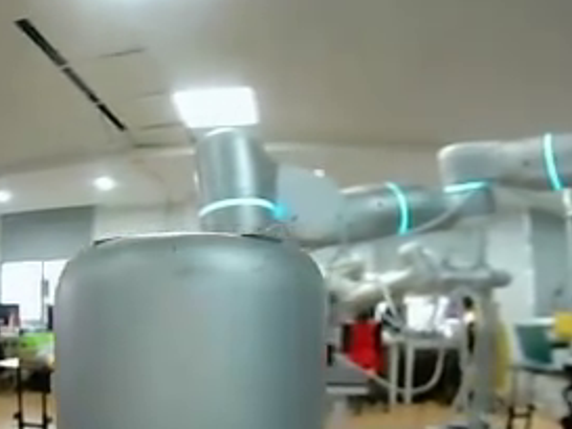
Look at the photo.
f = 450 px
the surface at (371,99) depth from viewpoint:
3.4 m
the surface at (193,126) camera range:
3.7 m
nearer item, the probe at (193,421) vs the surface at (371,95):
the probe at (193,421)
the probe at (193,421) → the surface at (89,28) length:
2.7 m
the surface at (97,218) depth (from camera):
5.2 m
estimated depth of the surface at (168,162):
4.4 m
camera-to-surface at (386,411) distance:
4.0 m
